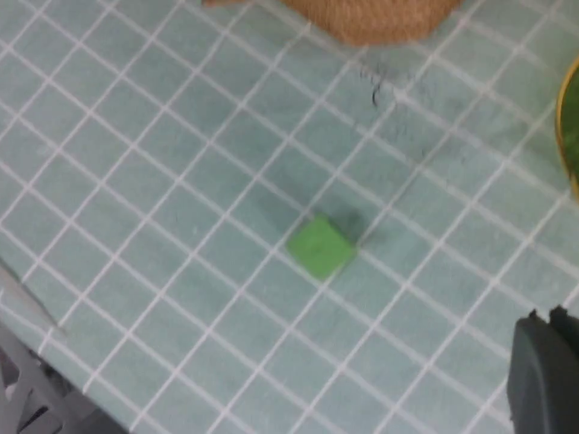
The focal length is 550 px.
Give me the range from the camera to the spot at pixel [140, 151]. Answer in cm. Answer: ~44.8 centimeters
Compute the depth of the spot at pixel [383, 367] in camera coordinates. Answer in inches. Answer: ~15.4 inches
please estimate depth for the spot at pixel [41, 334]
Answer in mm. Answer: ~442 millimeters
